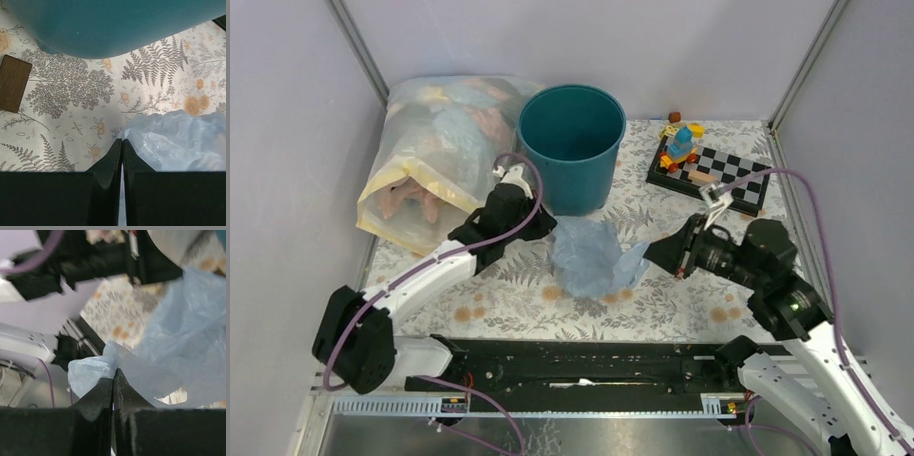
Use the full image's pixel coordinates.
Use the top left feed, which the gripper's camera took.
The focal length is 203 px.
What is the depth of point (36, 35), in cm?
21.1
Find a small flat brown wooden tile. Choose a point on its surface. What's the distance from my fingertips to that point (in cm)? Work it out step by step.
Where the fingertips would meet: at (122, 140), depth ≈ 14.9 cm
Small flat brown wooden tile: at (10, 84), depth ≈ 22.1 cm
Ahead = object depth - fingertip depth = 22.1 - 14.9 = 7.2 cm
Right of the fingertips ≈ -12.5 cm
Down from the fingertips ≈ -5.3 cm
Total distance = √(ahead² + right² + down²) = √(7.2² + (-12.5)² + (-5.3)²) = 15.4 cm
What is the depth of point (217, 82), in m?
0.442
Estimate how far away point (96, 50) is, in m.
0.201
